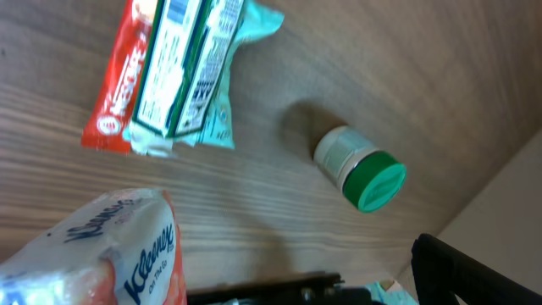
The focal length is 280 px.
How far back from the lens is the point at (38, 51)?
0.161 metres
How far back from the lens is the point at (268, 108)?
0.264 metres
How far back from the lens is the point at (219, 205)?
0.306 metres
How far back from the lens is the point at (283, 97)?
0.265 metres
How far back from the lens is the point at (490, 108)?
0.499 metres
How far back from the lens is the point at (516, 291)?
0.061 metres
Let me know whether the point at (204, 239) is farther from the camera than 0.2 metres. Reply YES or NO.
YES
